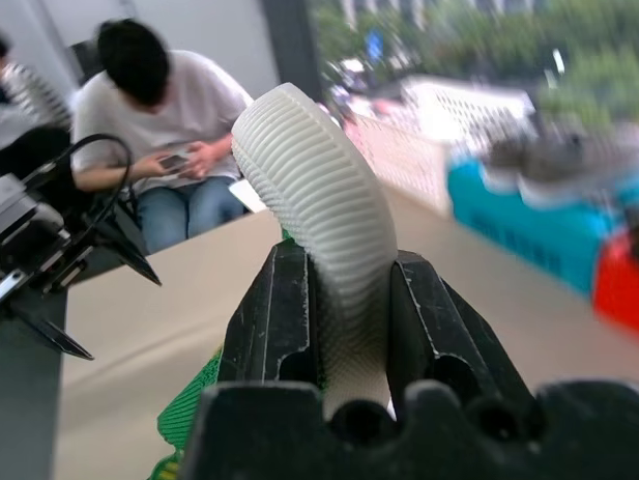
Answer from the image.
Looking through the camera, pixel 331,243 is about 8 cm away.
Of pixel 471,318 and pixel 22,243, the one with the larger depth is pixel 22,243.
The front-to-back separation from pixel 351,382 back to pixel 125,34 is 94 cm.
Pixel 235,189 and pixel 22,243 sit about 92 cm from each other.
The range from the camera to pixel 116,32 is 101 cm.
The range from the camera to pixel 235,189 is 119 cm.
